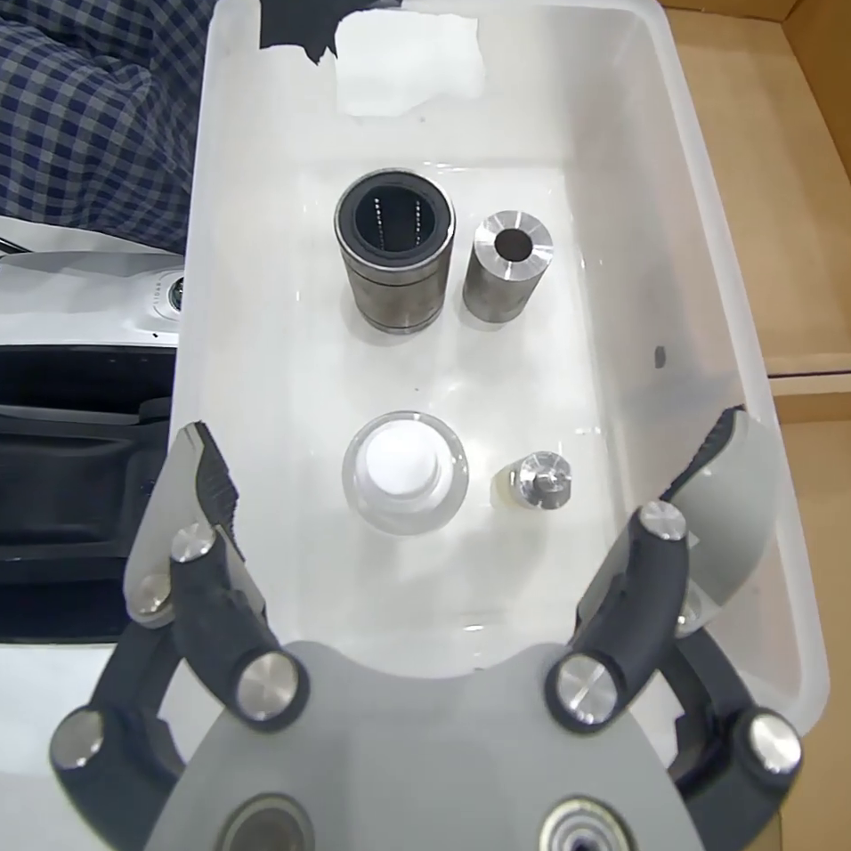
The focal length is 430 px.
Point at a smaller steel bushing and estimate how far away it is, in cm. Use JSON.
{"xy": [507, 269], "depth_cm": 19.8}
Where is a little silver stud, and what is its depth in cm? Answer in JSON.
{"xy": [543, 481], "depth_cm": 17.7}
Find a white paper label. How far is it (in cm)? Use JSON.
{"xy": [406, 61], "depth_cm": 20.3}
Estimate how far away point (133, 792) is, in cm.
5.8
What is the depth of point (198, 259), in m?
0.146
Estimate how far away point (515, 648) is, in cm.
20.8
